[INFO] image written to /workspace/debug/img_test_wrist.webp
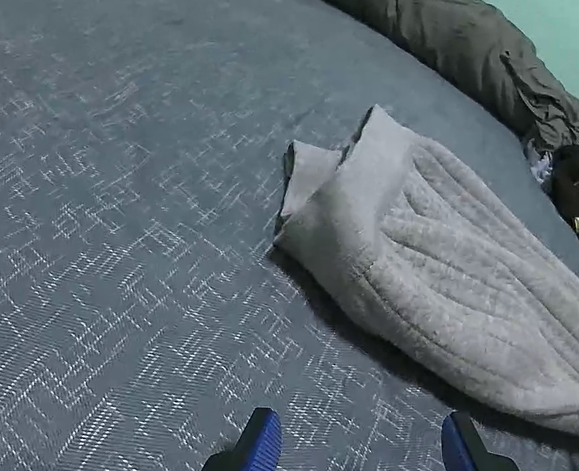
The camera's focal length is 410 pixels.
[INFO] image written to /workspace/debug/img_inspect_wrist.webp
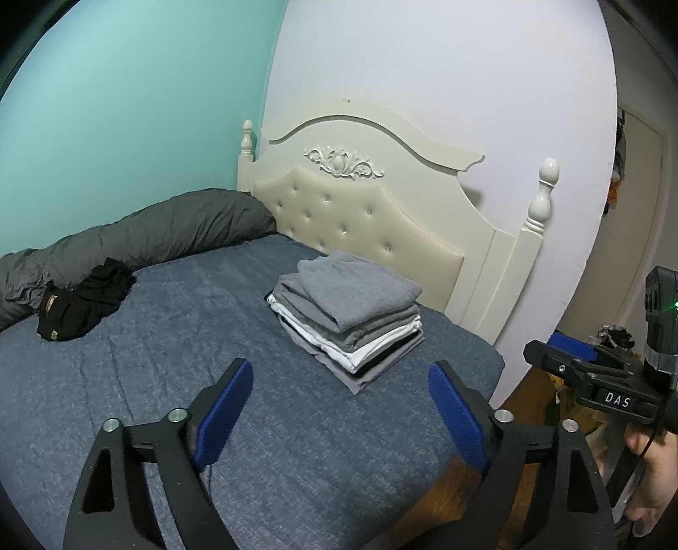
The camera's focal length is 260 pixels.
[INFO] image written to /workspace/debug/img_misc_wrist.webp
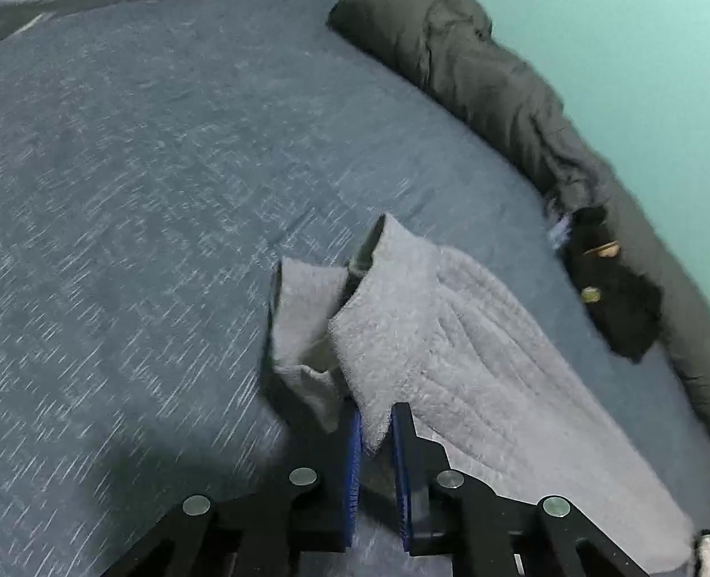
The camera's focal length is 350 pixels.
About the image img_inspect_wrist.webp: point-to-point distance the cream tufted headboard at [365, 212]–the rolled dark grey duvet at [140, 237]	870 millimetres
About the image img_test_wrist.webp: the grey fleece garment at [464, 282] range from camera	197 millimetres
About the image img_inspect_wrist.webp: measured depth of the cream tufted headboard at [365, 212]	853 millimetres
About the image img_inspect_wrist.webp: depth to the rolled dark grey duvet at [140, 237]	786 millimetres
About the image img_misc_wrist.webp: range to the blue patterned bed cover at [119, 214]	186 millimetres
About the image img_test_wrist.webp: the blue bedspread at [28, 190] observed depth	168 millimetres
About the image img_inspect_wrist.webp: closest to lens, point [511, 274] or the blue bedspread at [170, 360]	the blue bedspread at [170, 360]
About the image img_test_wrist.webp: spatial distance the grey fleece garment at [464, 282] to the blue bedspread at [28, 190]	226 millimetres
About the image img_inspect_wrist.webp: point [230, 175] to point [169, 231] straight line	597 millimetres
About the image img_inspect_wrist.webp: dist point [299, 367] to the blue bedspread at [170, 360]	333 millimetres
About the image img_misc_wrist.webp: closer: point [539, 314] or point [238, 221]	point [238, 221]
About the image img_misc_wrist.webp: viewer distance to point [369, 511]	174 millimetres
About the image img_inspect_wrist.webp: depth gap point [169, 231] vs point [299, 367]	269 millimetres
